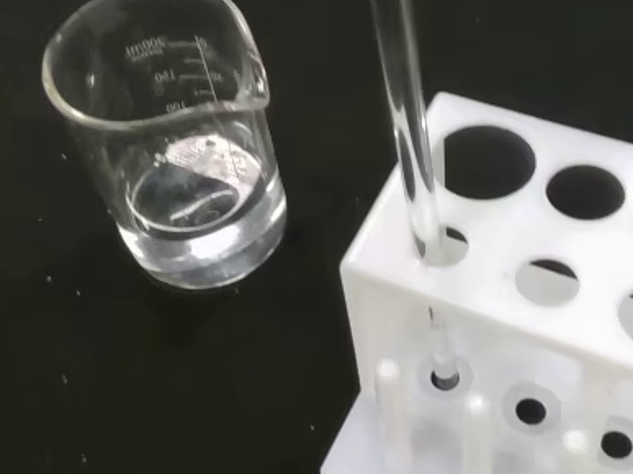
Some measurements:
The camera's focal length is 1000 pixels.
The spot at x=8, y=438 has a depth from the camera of 35.6 cm.
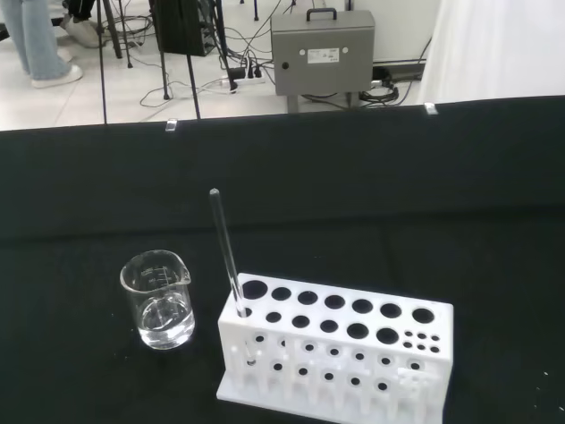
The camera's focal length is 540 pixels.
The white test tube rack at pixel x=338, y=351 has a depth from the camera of 54.5 cm.
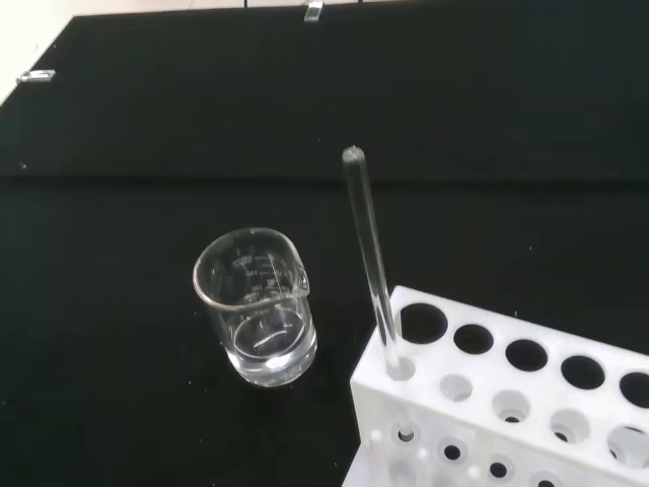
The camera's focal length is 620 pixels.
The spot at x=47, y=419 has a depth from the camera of 44.2 cm.
